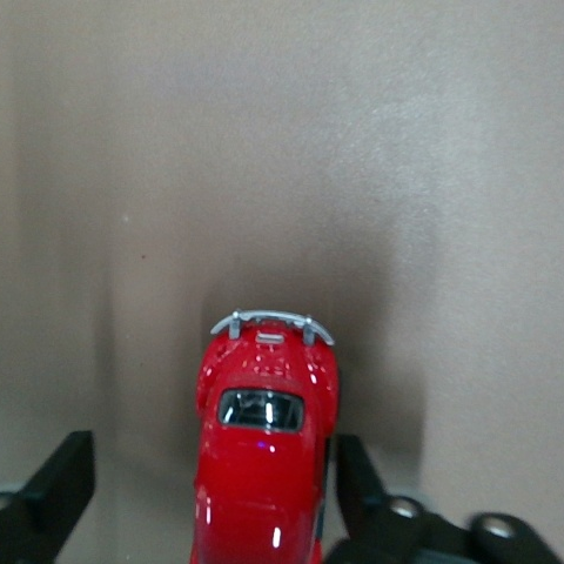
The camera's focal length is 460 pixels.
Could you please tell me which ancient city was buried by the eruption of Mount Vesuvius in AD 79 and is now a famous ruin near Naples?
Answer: Pompeii
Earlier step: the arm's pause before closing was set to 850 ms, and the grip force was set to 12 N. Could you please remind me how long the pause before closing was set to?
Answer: The pause before closing was set to 850 ms.
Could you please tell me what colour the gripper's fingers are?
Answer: Black
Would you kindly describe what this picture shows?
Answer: A shiny red toy car with a silver bumper sits on a plain greyish-beige surface between two dark gripper fingers.
Could you estimate how far the toy at x=264, y=470 is from the fingertips of the gripper?
Answer: 4.9 centimetres
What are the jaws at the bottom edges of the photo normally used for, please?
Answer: They are normally used for grasping and holding objects.
